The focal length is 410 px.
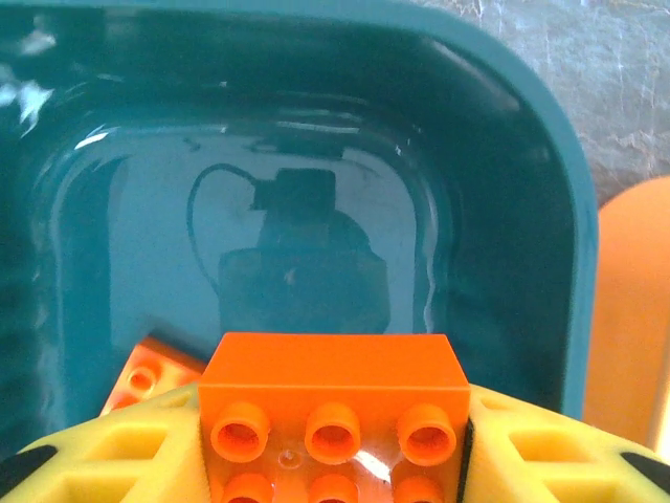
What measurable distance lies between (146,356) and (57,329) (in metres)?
0.033

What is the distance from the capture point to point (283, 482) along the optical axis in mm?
75

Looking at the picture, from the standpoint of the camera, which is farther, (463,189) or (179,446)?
(463,189)

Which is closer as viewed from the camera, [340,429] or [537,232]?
[340,429]

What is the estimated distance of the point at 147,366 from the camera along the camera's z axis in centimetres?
13.6

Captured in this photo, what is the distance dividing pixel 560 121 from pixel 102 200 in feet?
0.441

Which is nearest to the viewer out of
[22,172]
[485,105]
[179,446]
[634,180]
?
[179,446]

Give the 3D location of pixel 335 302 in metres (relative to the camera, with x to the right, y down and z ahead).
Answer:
(0.002, 0.018, 0.149)

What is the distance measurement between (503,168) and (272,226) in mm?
77

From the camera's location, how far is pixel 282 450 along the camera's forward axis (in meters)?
0.073

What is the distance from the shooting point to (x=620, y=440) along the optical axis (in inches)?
2.58

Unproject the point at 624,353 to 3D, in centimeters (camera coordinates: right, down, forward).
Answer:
(8.1, 2.8, 11.2)

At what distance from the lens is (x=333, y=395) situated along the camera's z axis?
6.9 centimetres

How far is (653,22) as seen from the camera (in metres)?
0.146

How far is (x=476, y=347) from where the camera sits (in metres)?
0.128

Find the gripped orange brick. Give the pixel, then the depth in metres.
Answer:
(333, 376), 0.071 metres

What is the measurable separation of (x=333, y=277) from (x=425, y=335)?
6.6 cm

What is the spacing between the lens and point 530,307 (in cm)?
10.3
